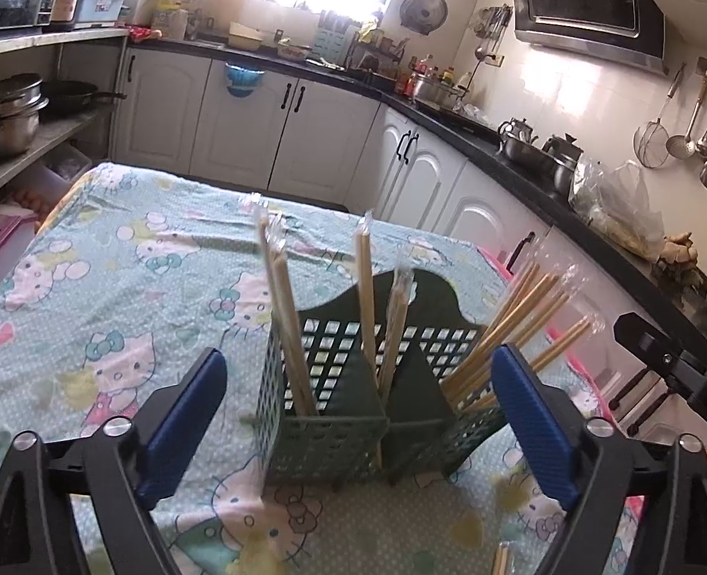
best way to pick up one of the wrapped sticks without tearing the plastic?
Grip mid-stick gently, lift straight up.
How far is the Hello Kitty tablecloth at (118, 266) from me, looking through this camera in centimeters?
about 35.3 cm
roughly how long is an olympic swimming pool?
An Olympic swimming pool is 50 metres long.
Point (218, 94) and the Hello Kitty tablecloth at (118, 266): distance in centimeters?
about 137.4 cm
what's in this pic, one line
A robot gripper in front of a green compartmented holder of wrapped wooden sticks on a table in a kitchen.
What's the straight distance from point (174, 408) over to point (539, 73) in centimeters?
about 185.9 cm
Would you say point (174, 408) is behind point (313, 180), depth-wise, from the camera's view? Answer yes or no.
no
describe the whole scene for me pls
A kitchen with white cabinets and a dark countertop running along the back and right side, with pots and utensils around. In front is a table with a cartoon-print cloth, and a dark green perforated holder with plastic-wrapped wooden sticks stands on it. Two gripper fingers with blue pads reach in from the bottom corners.
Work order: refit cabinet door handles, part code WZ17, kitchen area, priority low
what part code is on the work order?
The part code is WZ17.
